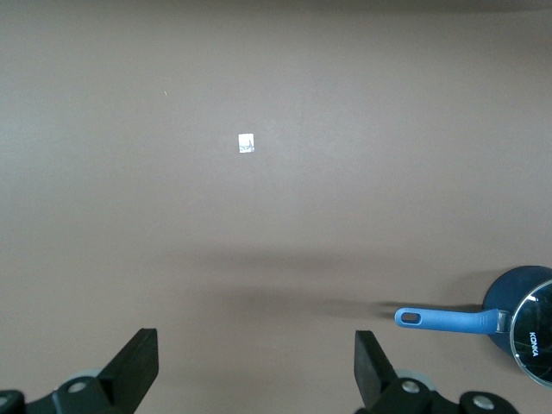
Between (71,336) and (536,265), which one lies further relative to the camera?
(71,336)

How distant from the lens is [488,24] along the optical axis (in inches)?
20.73

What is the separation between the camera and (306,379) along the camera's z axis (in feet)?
1.907

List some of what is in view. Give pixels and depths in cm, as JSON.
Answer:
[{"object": "small white scrap", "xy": [246, 142], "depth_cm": 55.6}, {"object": "pot", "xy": [505, 302], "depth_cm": 51.1}]

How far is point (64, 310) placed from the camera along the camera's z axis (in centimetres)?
59.1

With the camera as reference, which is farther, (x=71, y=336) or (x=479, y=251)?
(x=71, y=336)

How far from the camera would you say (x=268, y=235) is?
56.5cm

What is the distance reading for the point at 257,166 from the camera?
0.558m

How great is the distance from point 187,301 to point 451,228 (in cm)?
46.4

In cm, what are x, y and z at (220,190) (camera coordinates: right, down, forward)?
(-9.8, -3.5, 56.3)

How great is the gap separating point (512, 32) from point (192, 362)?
76.2 centimetres

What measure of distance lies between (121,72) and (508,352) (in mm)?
764

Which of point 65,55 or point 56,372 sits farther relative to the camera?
point 56,372

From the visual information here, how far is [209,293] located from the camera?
0.577 metres

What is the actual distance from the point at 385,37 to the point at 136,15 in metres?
0.410

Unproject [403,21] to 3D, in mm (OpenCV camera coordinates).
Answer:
(200, -303, 531)

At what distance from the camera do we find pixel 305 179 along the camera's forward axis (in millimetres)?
556

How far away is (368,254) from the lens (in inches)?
22.09
